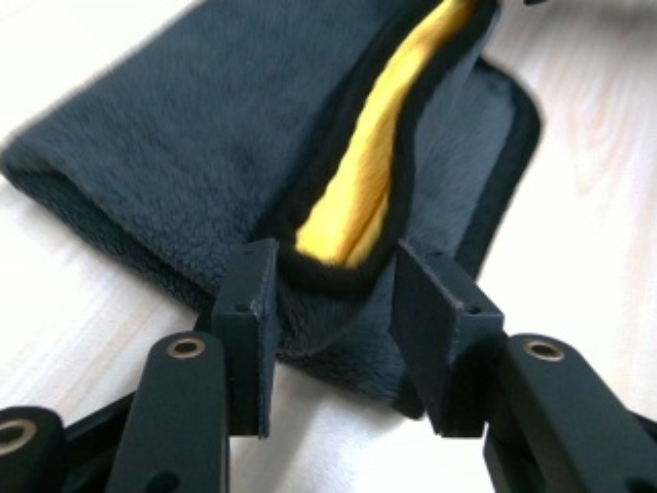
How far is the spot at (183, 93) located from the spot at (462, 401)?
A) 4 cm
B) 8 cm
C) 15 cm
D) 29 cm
C

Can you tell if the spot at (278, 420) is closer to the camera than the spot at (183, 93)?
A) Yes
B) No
A

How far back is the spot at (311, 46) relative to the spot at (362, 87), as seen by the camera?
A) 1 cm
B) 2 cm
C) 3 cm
C

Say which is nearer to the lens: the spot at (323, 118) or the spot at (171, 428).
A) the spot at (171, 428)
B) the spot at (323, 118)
A

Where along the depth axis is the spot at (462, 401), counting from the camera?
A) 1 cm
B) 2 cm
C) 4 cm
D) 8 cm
D

